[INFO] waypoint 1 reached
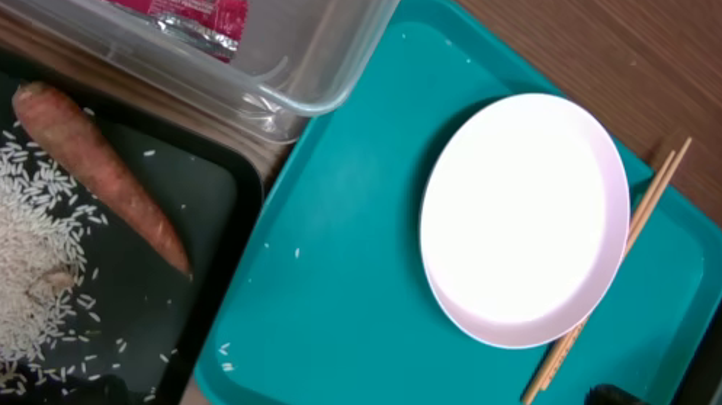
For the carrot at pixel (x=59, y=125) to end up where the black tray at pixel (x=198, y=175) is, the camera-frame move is 54 mm right, 19 mm down and 47 mm forward.
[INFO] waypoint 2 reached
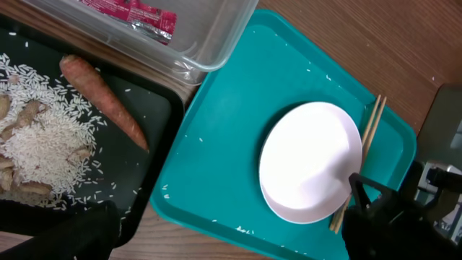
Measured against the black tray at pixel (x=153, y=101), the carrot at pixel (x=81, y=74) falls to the left in the image.
